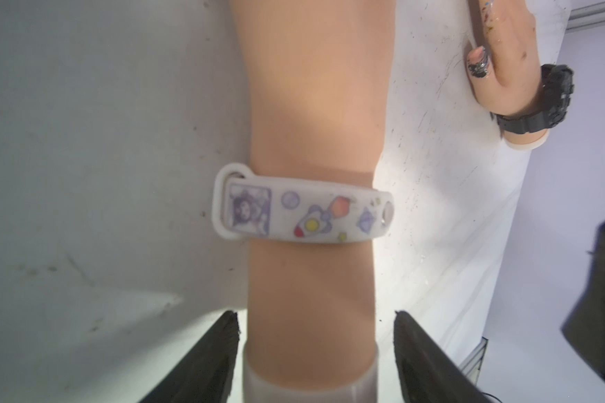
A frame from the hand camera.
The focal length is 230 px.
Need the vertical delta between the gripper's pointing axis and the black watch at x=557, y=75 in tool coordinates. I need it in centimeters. up 8.1
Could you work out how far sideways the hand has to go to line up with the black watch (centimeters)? right 24.6
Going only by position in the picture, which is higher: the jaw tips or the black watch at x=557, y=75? the black watch at x=557, y=75
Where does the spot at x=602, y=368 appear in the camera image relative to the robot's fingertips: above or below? below
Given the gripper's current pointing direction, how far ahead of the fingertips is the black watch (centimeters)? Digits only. 20.1
